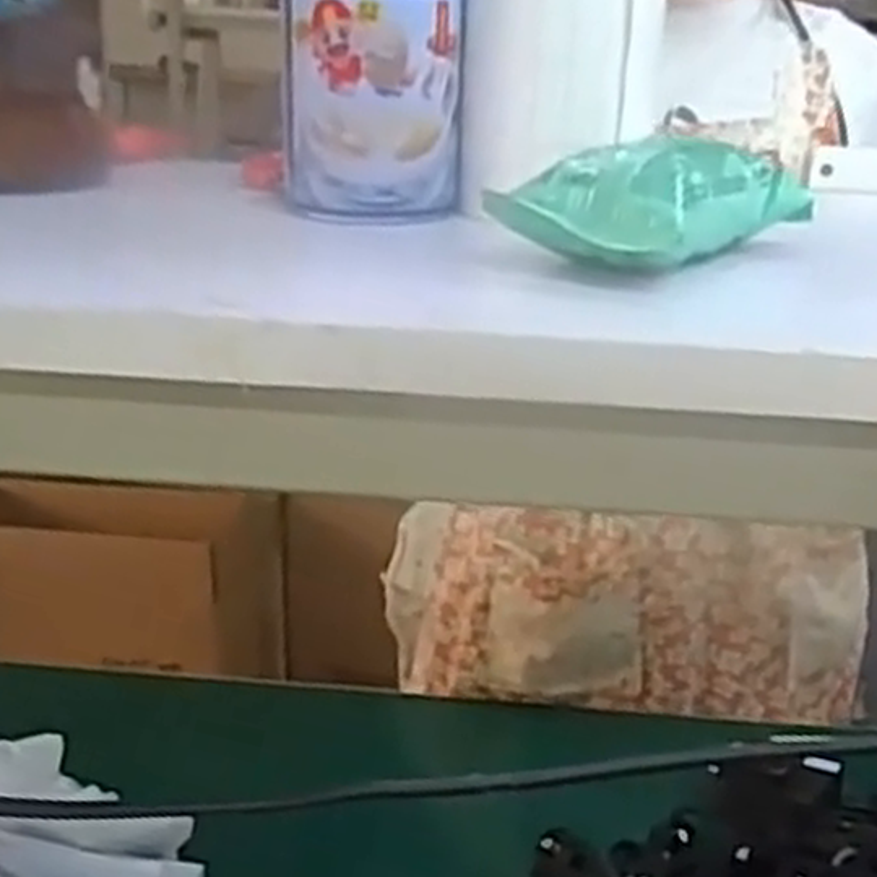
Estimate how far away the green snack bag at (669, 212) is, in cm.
42.2
